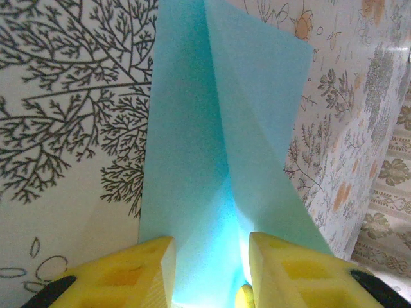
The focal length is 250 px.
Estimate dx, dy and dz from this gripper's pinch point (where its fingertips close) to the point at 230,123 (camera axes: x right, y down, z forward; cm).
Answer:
(0.7, -4.7, 0.6)

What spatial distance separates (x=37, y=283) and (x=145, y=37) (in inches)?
2.71

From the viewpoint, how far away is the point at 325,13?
0.144m

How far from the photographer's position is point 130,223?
0.260ft

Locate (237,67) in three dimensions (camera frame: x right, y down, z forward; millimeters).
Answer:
(12, -34, 98)

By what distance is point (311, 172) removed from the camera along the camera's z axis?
7.89 inches

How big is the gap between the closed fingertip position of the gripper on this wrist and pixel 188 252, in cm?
1.7

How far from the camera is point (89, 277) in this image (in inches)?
2.51

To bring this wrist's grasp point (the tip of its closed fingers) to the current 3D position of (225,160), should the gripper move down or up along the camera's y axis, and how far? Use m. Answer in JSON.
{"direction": "up", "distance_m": 0.032}

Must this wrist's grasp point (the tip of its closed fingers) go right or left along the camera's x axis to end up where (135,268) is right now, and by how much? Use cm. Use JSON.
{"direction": "left", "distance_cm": 2.3}

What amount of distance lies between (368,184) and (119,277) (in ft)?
1.727

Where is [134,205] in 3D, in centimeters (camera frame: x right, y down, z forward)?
(-2.3, 1.6, 7.8)

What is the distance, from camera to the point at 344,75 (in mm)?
199

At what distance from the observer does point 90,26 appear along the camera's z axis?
0.056 m

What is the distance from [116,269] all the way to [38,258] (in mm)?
20

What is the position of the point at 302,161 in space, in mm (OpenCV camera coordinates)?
(67, 5, 178)

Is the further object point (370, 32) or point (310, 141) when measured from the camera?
point (370, 32)

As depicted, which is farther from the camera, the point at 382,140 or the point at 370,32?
the point at 382,140

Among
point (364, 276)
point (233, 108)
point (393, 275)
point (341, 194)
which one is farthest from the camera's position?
point (393, 275)

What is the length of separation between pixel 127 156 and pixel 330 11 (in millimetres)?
150

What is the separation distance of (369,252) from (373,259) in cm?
1.8

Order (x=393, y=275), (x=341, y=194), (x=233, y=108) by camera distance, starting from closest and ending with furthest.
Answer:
1. (x=233, y=108)
2. (x=341, y=194)
3. (x=393, y=275)

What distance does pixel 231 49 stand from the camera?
0.092m

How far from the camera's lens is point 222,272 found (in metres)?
0.130

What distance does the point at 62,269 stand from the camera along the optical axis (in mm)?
66

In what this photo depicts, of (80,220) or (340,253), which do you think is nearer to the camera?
(80,220)

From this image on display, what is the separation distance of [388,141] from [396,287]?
348 mm
